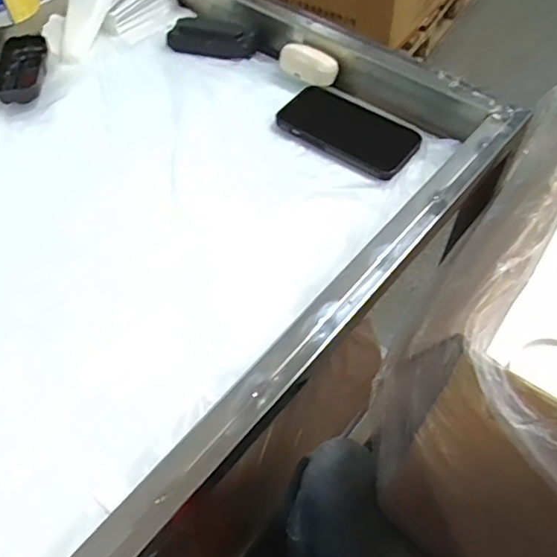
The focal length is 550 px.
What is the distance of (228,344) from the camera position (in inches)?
17.92

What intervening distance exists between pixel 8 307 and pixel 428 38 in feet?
5.475

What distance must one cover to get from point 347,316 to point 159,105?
347 millimetres

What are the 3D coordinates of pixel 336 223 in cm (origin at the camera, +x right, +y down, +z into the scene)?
(5.5, -5.2, 51.5)

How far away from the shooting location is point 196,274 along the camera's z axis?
20.26 inches

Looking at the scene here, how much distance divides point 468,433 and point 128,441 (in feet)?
0.823

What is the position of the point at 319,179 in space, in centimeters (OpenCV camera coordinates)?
(4.2, -10.1, 55.8)

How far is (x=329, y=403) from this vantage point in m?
0.943

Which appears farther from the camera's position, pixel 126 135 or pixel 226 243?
pixel 126 135

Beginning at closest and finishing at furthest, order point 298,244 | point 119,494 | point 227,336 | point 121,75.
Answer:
point 119,494
point 227,336
point 298,244
point 121,75

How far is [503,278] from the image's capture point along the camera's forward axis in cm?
39.4

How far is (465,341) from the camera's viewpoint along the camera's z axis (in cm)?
37.0

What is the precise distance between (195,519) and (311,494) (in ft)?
1.192

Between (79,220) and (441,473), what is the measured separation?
16.04 inches

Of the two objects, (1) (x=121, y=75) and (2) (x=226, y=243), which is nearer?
(2) (x=226, y=243)

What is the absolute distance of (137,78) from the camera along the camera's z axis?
64.6 centimetres

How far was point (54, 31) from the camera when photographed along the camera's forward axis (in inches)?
27.65

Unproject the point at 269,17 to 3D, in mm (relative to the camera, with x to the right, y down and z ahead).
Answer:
(-12, -327, 683)

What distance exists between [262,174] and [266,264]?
0.364 ft

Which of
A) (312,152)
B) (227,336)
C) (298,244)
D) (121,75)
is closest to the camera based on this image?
(227,336)

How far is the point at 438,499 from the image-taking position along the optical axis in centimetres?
44.6

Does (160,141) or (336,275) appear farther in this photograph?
(160,141)

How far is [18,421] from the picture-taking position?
0.429m
